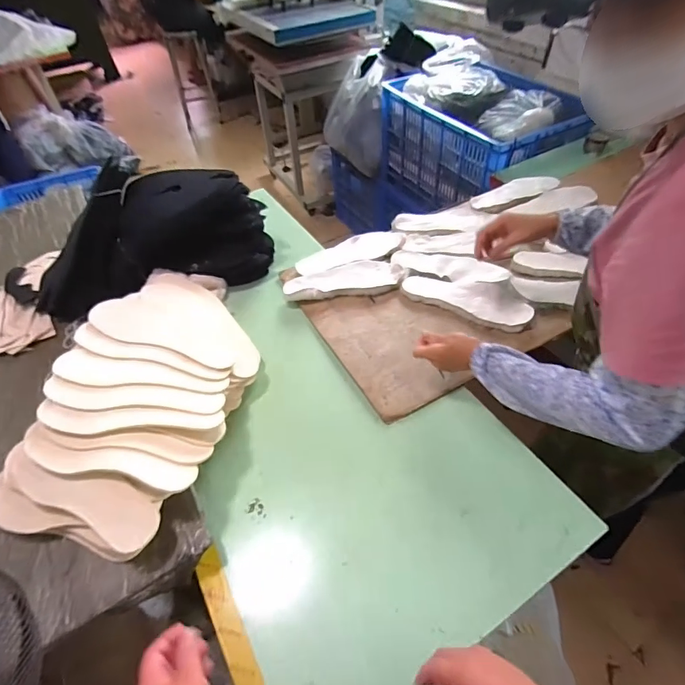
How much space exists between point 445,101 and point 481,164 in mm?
330

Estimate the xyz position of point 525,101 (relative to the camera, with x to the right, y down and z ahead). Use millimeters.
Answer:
(629, -825, 1431)

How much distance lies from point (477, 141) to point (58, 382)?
4.202 feet

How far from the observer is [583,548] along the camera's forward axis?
0.57m

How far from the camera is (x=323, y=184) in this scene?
2.31 metres

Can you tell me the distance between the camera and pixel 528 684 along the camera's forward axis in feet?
1.30

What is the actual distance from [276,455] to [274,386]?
0.470ft

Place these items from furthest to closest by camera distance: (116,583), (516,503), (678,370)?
(516,503) > (116,583) > (678,370)

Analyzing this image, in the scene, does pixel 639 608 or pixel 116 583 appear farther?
pixel 639 608

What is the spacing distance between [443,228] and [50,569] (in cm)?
100.4

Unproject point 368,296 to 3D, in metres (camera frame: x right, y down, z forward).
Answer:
(0.056, -0.100, 0.912)

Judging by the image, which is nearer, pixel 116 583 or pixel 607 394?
pixel 607 394

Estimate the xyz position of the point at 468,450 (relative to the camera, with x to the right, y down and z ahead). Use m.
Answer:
(0.201, 0.173, 0.666)

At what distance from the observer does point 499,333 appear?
0.83m

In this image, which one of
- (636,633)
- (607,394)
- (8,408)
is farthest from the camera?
(636,633)

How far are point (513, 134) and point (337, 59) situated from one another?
41.21 inches

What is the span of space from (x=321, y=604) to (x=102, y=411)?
0.42 m

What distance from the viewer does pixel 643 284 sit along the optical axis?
0.41 m

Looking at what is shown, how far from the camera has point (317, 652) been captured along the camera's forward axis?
0.52m

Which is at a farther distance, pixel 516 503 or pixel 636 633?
pixel 636 633

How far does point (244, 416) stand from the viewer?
75.9 cm

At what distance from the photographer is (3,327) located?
2.827 feet

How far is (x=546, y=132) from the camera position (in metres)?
1.29
